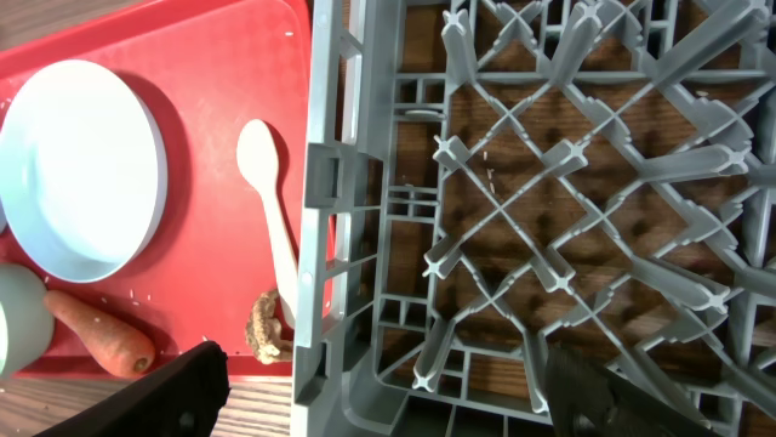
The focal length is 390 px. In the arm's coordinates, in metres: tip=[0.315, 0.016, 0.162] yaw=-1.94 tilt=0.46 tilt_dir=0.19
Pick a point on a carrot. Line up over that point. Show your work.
Carrot: at (119, 346)
Going straight down, the gripper lands at: (451, 260)
Gap right in the image ≈ -0.264 m
Gap up in the image ≈ -0.080 m
Image right, in the arm's axes = (cos(yaw), sin(yaw)) = (cos(-1.94), sin(-1.94)) = (-0.361, -0.933)
Image up, in the arm's axes = (-sin(yaw), cos(yaw)) = (0.933, -0.361)
Move = gap right · image right + gap up · image up = -0.264 · (-0.361, -0.933) + (-0.080) · (0.933, -0.361) = (0.021, 0.275) m
New position = tip + move = (0.315, 0.016) + (0.021, 0.275) = (0.336, 0.291) m
Length of the move = √(0.021² + 0.275²) = 0.276 m
Lined up already (within 0.02 m)? 0.276 ≥ 0.02, so no
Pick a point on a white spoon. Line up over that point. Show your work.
White spoon: at (257, 152)
Going straight down, the gripper lands at: (451, 260)
Gap right in the image ≈ -0.145 m
Gap up in the image ≈ 0.075 m
Image right, in the arm's axes = (cos(yaw), sin(yaw)) = (cos(-1.94), sin(-1.94)) = (-0.361, -0.933)
Image up, in the arm's axes = (-sin(yaw), cos(yaw)) = (0.933, -0.361)
Move = gap right · image right + gap up · image up = -0.145 · (-0.361, -0.933) + 0.075 · (0.933, -0.361) = (0.122, 0.108) m
New position = tip + move = (0.315, 0.016) + (0.122, 0.108) = (0.437, 0.124) m
Length of the move = √(0.122² + 0.108²) = 0.163 m
Lined up already (within 0.02 m)? 0.163 ≥ 0.02, so no
